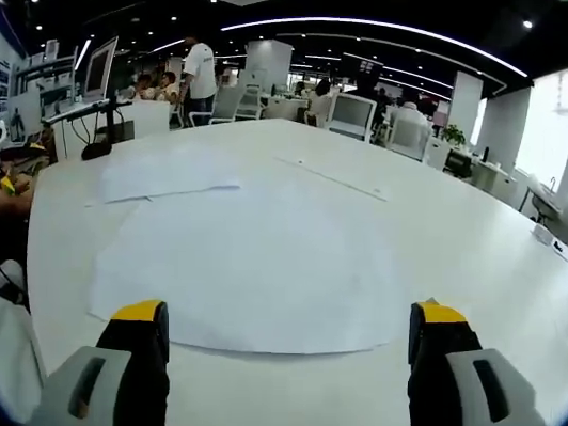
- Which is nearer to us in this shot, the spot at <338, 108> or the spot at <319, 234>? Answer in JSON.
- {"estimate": "spot at <319, 234>"}
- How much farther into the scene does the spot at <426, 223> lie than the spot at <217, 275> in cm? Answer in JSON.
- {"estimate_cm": 15.0}
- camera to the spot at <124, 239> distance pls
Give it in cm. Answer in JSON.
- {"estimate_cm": 23.0}
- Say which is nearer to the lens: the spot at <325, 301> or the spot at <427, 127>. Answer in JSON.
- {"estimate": "spot at <325, 301>"}
